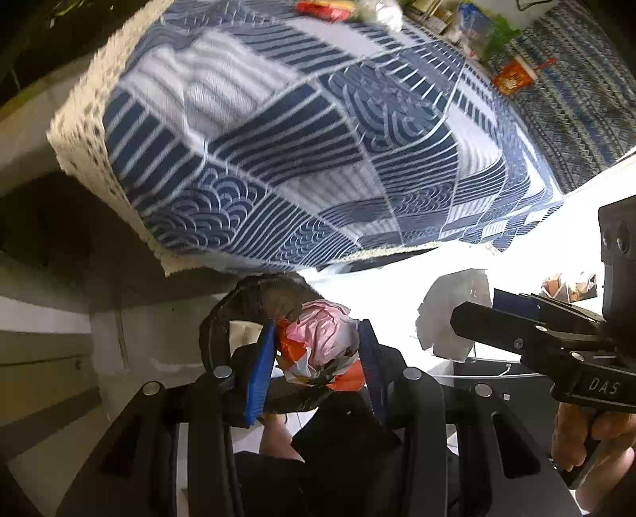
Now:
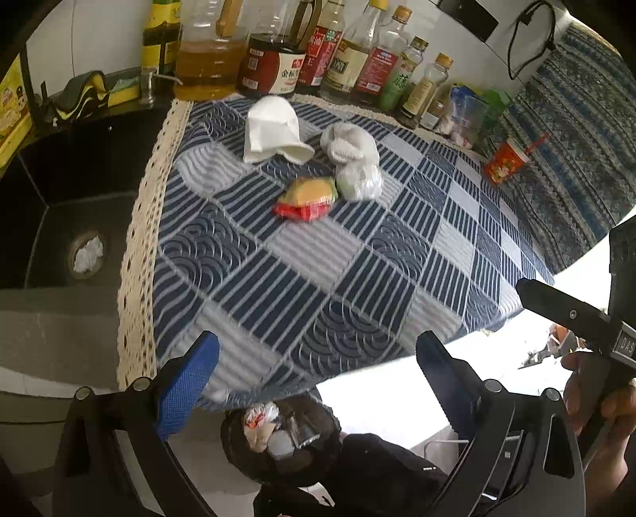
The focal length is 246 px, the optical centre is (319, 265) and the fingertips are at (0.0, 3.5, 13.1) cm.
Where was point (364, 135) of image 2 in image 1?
out of view
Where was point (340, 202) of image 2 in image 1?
[359, 24]
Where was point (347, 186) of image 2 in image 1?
[367, 9]
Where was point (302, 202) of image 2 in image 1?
[324, 2]
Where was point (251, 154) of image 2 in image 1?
out of view
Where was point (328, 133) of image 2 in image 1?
out of view
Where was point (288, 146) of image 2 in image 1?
out of view
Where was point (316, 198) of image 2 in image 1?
[338, 5]
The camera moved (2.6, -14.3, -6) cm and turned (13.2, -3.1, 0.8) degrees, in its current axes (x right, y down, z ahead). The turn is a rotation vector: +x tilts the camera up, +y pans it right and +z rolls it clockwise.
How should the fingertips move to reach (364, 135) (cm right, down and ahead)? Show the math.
Match in image 1: out of view, so can't triangulate
Depth ≈ 27.5 cm
Right of the camera ≈ 5.7 cm
Down from the camera ≈ -16.5 cm
Offset = (right, down, depth) - fingertips = (5.7, -16.5, 27.5) - (0.0, 3.5, 13.1) = (5.7, -20.0, 14.4) cm
If I closed now, would that point be between the fingertips? no
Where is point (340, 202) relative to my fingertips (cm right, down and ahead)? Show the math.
Match in image 1: (359, 24)
Lens distortion: too large to triangulate
Depth ≈ 27.9 cm
Right of the camera ≈ 2.4 cm
Down from the camera ≈ -7.4 cm
Offset = (right, down, depth) - fingertips = (2.4, -7.4, 27.9) - (0.0, 3.5, 13.1) = (2.4, -10.9, 14.8) cm
If I closed now, would that point be between the fingertips? no
